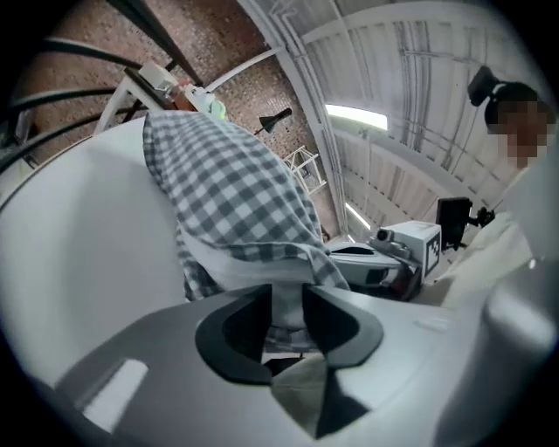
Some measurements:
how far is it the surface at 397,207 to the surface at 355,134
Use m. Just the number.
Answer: 2.02
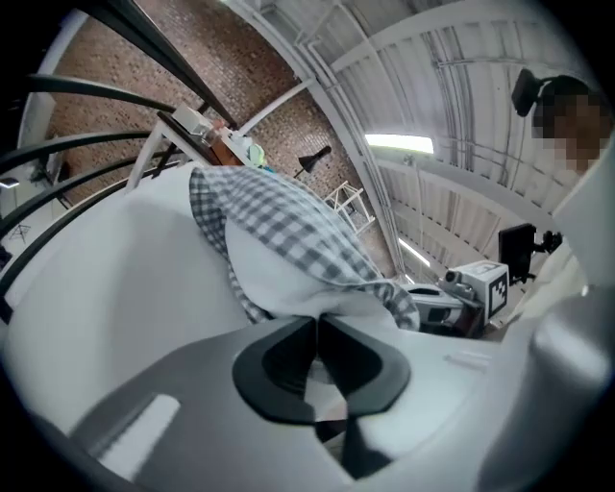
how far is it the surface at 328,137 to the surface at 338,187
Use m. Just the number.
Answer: 1.11
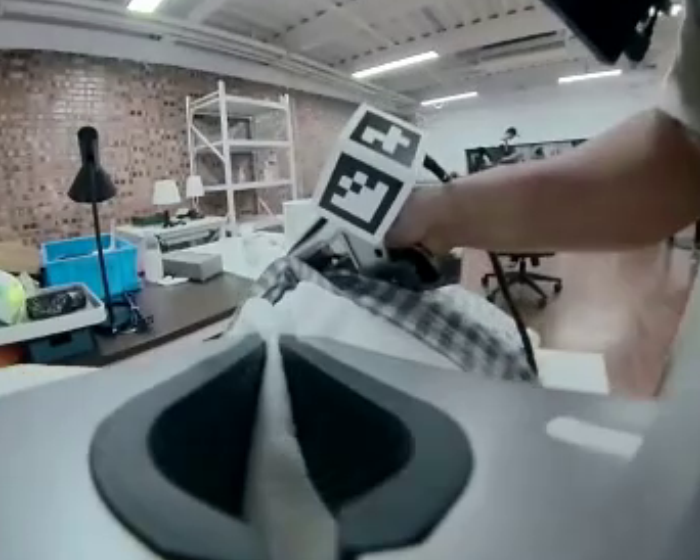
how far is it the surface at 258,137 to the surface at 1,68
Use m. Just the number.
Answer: 2.88
